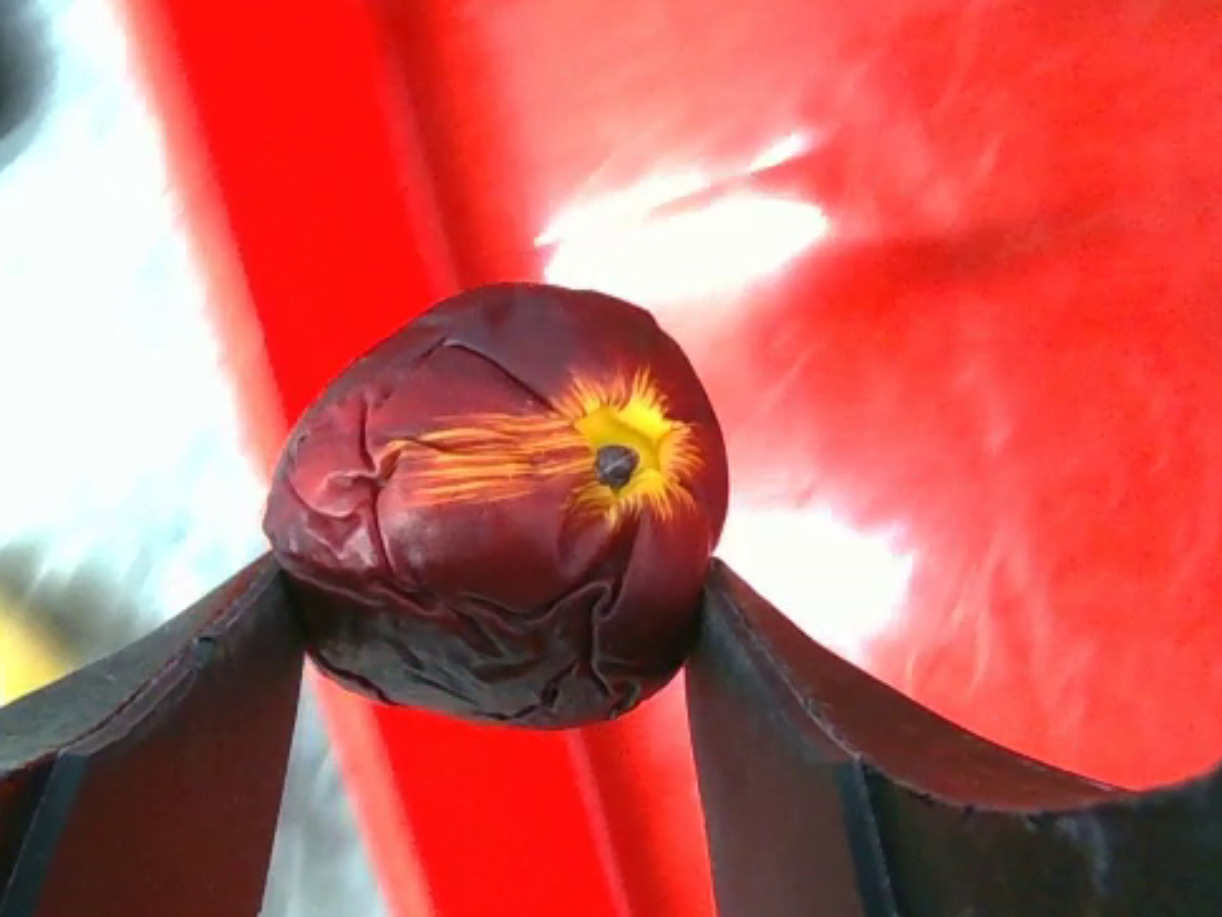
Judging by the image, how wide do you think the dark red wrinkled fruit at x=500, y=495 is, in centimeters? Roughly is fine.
6 cm.
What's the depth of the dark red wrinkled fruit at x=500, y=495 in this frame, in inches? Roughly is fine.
5 in.
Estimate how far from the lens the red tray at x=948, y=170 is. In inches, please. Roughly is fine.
8 in.
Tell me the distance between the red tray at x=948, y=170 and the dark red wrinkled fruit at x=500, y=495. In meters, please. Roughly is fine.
0.15 m.
